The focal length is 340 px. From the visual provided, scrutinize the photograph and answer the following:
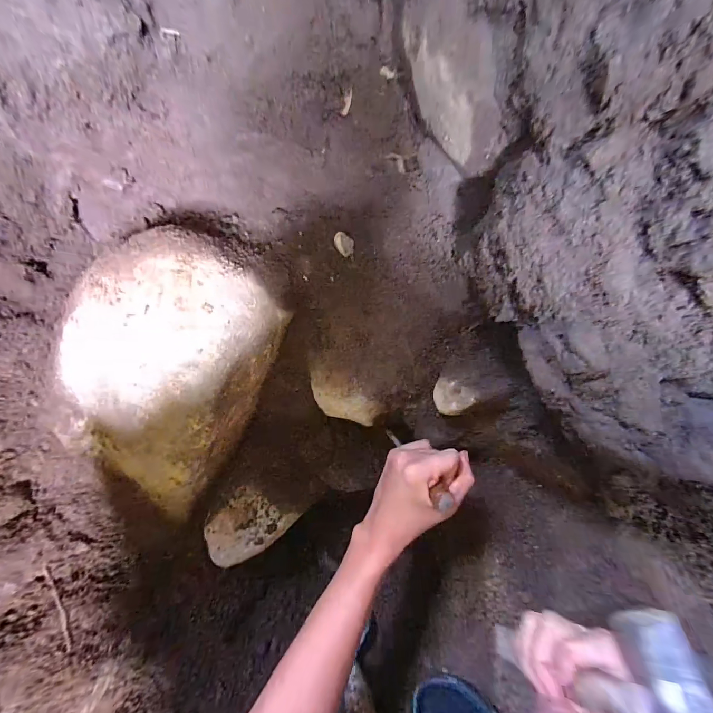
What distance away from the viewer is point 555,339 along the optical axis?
0.823 feet

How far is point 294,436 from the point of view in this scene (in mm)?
505

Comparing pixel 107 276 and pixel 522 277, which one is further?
pixel 107 276

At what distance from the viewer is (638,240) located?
19.1 centimetres

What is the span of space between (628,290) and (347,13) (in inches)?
13.39

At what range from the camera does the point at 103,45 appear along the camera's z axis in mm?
284

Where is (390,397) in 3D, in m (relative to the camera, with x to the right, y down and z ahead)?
(0.042, 0.051, 0.413)

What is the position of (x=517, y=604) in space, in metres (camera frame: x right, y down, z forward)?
(0.202, 0.310, 0.424)

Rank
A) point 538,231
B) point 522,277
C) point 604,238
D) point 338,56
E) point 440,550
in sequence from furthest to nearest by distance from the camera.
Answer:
1. point 440,550
2. point 338,56
3. point 522,277
4. point 538,231
5. point 604,238

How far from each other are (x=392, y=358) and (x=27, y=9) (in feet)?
1.416

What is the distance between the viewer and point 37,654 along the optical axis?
14.74 inches

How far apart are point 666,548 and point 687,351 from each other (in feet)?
0.790

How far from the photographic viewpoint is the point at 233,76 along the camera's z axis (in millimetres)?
324

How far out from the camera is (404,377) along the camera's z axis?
0.411 m

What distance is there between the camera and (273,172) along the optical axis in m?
0.404

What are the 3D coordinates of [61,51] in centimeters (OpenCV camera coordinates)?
(-24.4, -25.2, 28.0)

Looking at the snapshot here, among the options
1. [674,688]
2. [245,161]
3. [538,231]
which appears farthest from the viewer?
[245,161]

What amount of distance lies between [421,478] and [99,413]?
1.170 feet

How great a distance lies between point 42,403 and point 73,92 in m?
0.350

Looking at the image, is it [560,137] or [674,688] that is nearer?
[674,688]

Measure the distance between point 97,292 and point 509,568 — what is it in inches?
22.72

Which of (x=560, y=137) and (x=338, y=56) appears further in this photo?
(x=338, y=56)

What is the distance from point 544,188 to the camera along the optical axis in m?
0.219
